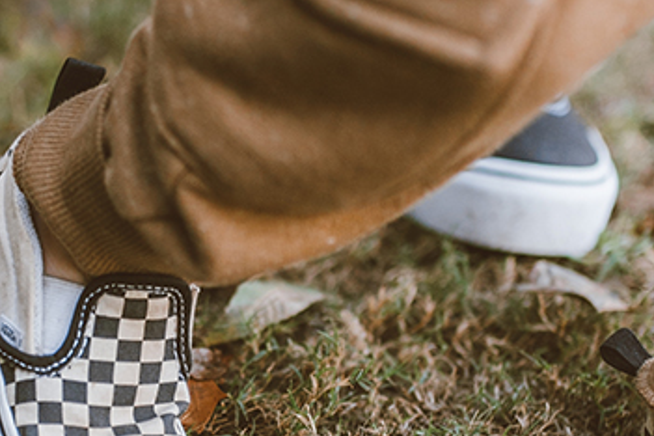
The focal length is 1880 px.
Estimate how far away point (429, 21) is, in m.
0.546
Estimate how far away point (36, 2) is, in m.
1.069
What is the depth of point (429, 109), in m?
0.565
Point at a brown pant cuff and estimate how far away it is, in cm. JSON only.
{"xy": [77, 187], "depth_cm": 65.4}
